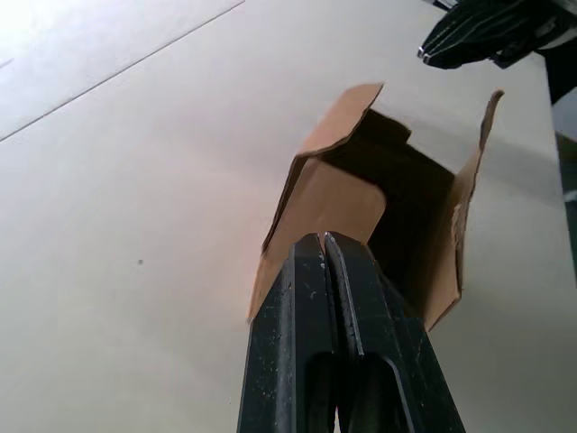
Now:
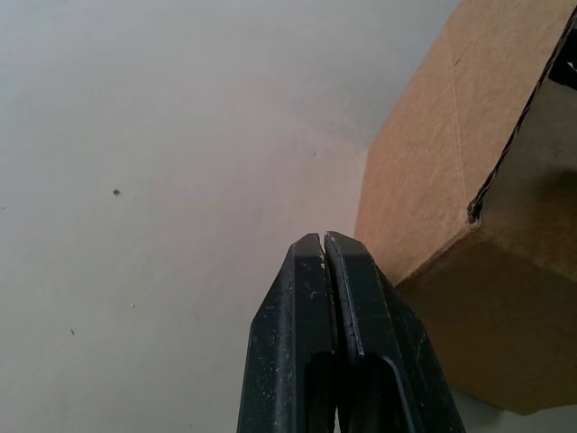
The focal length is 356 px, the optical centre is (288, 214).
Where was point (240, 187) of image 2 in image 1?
[216, 257]
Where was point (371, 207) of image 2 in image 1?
hidden
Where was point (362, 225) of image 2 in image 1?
hidden
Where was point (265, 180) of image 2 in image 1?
[233, 251]
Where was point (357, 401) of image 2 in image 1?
on the gripper
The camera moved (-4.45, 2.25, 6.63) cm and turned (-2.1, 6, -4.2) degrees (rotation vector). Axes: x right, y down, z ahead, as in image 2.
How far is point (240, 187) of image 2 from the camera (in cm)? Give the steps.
Match in image 1: (216, 257)
Lens distortion: small
Corrected for the turn = (216, 257) rotated by (2.1, -6, 4.2) degrees = (174, 238)
Disparity in x = 174 − 240 = -66 px
Pixels from centre = 174 − 288 = -114 px
Depth = (focal length × move right − pixels from centre × move ahead) ÷ disparity = (356 × (-4.45) − (-114) × 6.63) ÷ (-66) = (-1584.2 − (-755.82)) ÷ (-66) = -828.38 ÷ (-66) = 12.6 cm
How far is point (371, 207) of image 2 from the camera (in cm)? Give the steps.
Match in image 1: hidden, so can't triangulate
Estimated depth ≈ 12.4 cm
